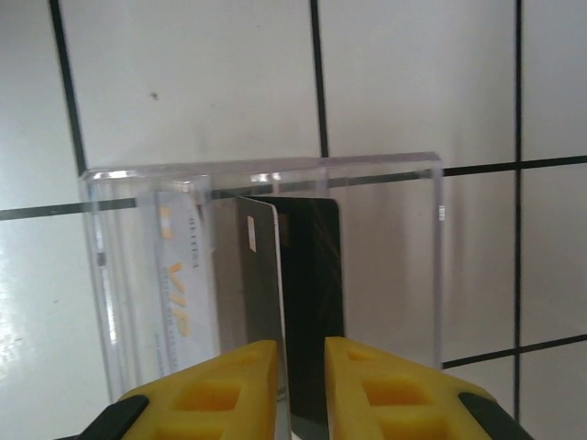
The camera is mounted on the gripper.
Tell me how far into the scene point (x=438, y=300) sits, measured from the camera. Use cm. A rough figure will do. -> Maybe 18 centimetres.
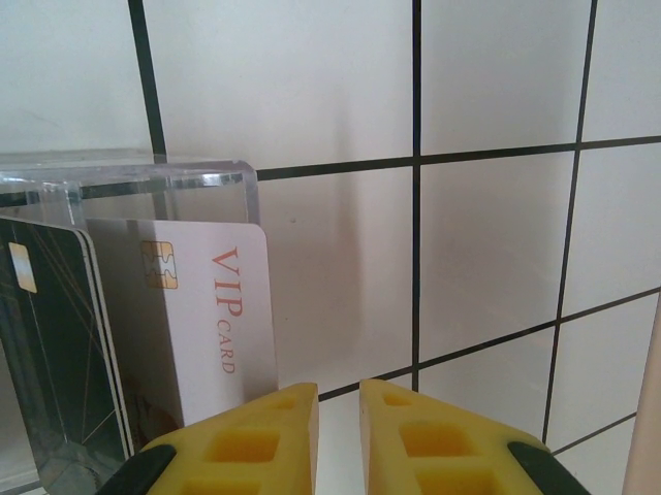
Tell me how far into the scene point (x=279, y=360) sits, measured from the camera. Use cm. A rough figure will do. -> Maybe 17 centimetres.
